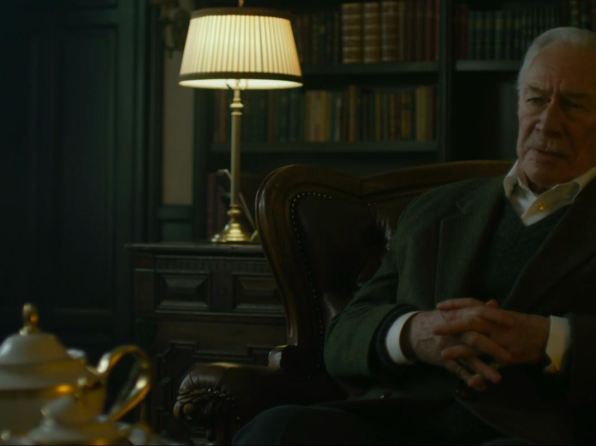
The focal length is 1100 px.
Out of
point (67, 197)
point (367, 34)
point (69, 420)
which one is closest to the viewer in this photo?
point (69, 420)

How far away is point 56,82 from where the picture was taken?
174 inches

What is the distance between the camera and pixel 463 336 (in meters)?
1.65

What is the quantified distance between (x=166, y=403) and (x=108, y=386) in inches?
50.7

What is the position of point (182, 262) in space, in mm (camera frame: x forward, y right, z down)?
(3124, -324, 111)

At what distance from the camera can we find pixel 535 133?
6.11 feet

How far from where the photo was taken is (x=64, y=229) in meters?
4.44

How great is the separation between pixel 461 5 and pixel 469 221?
191cm

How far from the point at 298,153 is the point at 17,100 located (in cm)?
121

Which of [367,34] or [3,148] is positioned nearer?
[367,34]

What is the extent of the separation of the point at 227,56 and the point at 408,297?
1380 millimetres

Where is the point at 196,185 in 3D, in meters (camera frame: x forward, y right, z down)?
(3.96, -0.36, -0.13)

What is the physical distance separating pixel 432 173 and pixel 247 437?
2.87 feet

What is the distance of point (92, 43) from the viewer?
4.36 meters

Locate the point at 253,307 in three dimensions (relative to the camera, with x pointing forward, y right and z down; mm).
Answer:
(3048, -121, 233)

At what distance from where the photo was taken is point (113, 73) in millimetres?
4306

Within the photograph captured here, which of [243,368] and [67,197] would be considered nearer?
[243,368]

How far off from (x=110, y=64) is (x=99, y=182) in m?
0.46

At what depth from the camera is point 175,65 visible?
4.23 metres

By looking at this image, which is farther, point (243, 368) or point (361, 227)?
point (361, 227)

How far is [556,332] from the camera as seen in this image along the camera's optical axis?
1617 mm

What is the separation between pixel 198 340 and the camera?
3111 mm

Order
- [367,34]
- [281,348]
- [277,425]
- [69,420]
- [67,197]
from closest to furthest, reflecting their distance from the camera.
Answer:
[69,420] → [277,425] → [281,348] → [367,34] → [67,197]
